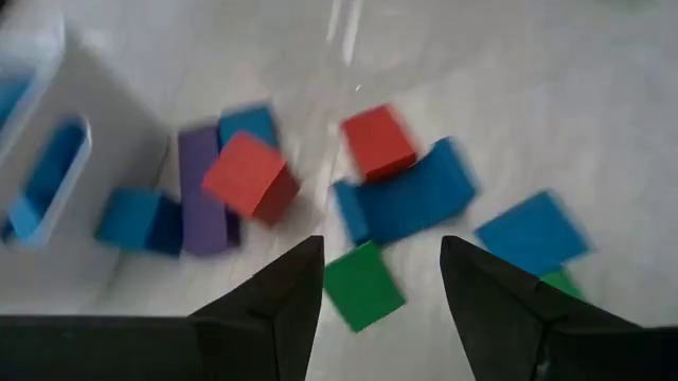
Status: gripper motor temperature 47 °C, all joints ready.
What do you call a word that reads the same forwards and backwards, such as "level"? A word that reads the same in both directions is called a palindrome.
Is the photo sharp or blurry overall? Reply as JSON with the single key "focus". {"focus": "blurry"}
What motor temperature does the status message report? The gripper motor temperature is reported as 47 °C.
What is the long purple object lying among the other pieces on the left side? It is a purple rectangular block that looks like a toy building block.
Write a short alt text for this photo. A blurry view of a black gripper above colourful toy blocks on a pale surface, with a white container at the left.
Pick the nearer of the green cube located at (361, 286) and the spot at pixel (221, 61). the green cube located at (361, 286)
